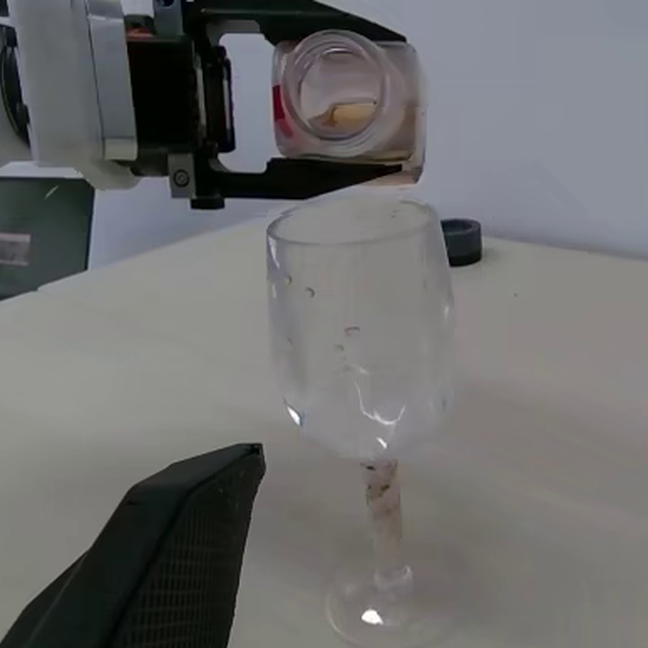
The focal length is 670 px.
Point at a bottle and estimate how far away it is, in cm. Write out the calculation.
Pixel: (350, 99)
Opposite edges: (273, 107), (424, 107)
Size in pixels = 424 - 273 = 151 px
Physical size: about 5.5 cm
Distance from the camera = focal length * physical size / size in pixels = 670 * 5.5 / 151 = 24.4 cm
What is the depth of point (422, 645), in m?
0.29
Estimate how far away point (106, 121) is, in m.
0.23
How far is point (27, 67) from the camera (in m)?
0.22
